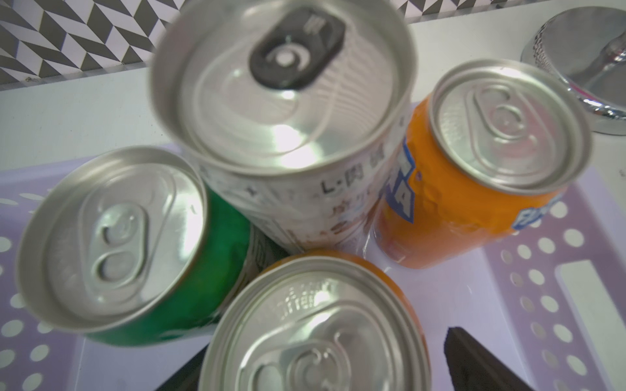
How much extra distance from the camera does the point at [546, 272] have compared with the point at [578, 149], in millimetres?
Just about 63 mm.
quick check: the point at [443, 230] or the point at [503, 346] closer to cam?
I'd say the point at [443, 230].
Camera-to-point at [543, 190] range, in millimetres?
Estimated at 69 mm.
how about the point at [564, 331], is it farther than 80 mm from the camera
yes
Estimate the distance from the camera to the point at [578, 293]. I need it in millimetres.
The point at [578, 293] sits about 168 mm away.
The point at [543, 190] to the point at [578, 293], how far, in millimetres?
171 mm or so.
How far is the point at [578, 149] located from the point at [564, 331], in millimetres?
Around 118 mm.
